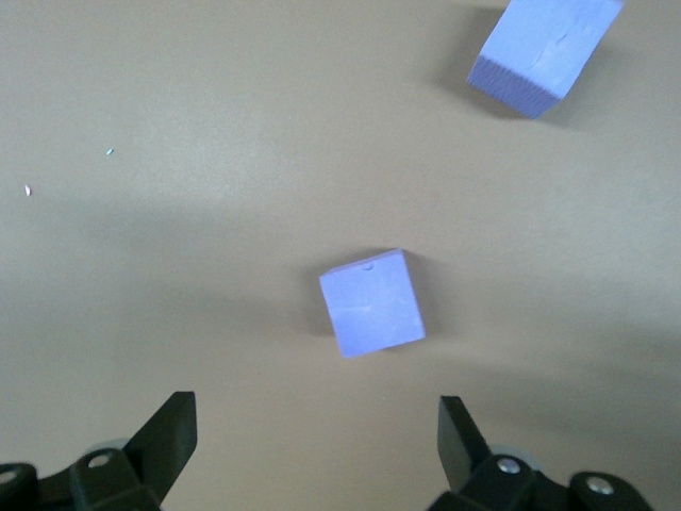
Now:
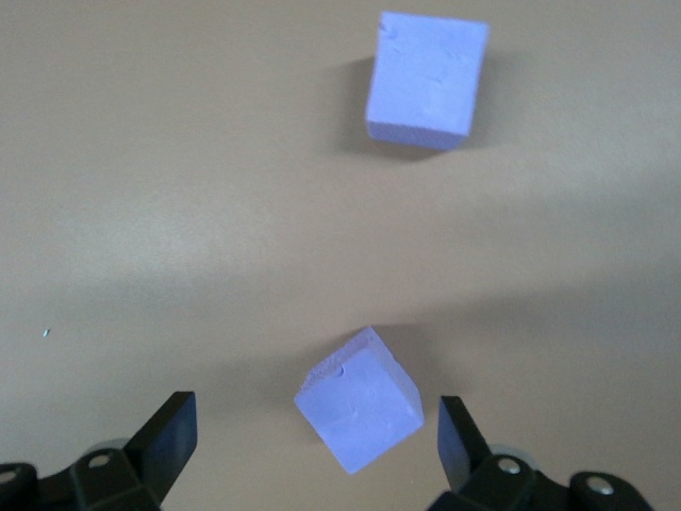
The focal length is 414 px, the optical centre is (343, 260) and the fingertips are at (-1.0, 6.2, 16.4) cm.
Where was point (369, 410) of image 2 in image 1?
[381, 309]
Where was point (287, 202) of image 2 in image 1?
[370, 113]
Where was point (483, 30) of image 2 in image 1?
[618, 7]
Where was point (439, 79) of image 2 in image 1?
[558, 39]
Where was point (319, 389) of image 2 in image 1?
[345, 275]
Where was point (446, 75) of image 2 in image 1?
[566, 37]
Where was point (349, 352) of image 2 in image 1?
[380, 257]
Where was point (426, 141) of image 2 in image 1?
[518, 96]
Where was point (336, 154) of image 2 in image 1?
[431, 85]
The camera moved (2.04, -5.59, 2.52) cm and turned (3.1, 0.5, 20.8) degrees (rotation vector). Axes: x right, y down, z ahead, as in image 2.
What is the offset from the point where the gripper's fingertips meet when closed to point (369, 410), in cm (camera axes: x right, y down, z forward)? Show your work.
Match in image 1: (381, 309)
Lens distortion: small
With the camera's turn undone = (381, 309) rotated by (-3.1, -0.5, -20.8) degrees = (397, 315)
Disparity in y = 315 - 410 = -95 px
Pixels from centre = 315 - 260 = 55 px
Depth = (focal length × move down - pixels from centre × move ahead) / disparity = (414 × (-5.59) - 55 × 2.52) / (-95) = (-2314.26 - 138.6) / (-95) = -2452.86 / (-95) = 25.8 cm
Right of the camera = (x - centre x) × depth / focal length = (369 - 343) × 25.8 / 414 = 1.6 cm
Down from the camera = (y - centre y) × depth / focal length = (410 - 260) × 25.8 / 414 = 9.3 cm
Offset = (right, down, depth) - fingertips = (1.6, 9.3, 25.8) - (-1.0, 6.2, 16.4) = (2.6, 3.1, 9.4) cm
If I closed now, would that point be between the fingertips? no
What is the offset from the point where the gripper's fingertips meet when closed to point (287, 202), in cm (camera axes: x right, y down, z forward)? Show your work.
Match in image 1: (370, 113)
Lens distortion: small
With the camera's turn undone = (370, 113) rotated by (-3.1, -0.5, -20.8) degrees = (317, 138)
Disparity in y = 138 - 202 = -64 px
Pixels from centre = 138 - 260 = -122 px
Depth = (focal length × move down - pixels from centre × move ahead) / disparity = (414 × (-5.59) - (-122) × 2.52) / (-64) = (-2314.26 - (-307.44)) / (-64) = -2006.82 / (-64) = 31.4 cm
Right of the camera = (x - centre x) × depth / focal length = (287 - 343) × 31.4 / 414 = -4.2 cm
Down from the camera = (y - centre y) × depth / focal length = (202 - 260) × 31.4 / 414 = -4.4 cm
Offset = (right, down, depth) - fingertips = (-4.2, -4.4, 31.4) - (-1.0, 6.2, 16.4) = (-3.2, -10.6, 15.0) cm
If I closed now, would that point be between the fingertips? no
